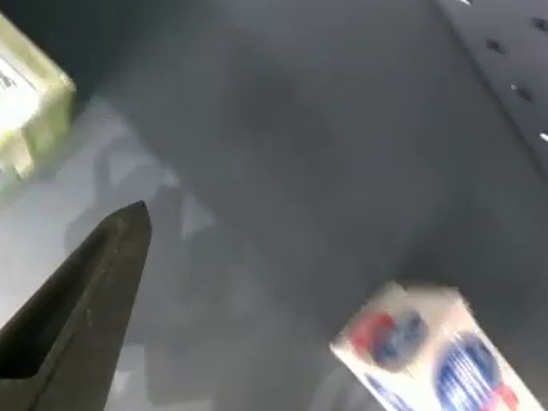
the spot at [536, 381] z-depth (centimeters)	23
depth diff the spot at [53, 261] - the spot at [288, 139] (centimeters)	-3
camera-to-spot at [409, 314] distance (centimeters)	18
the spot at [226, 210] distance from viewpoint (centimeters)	19
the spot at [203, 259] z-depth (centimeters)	18
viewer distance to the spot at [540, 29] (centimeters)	20
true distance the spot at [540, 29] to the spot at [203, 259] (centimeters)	15
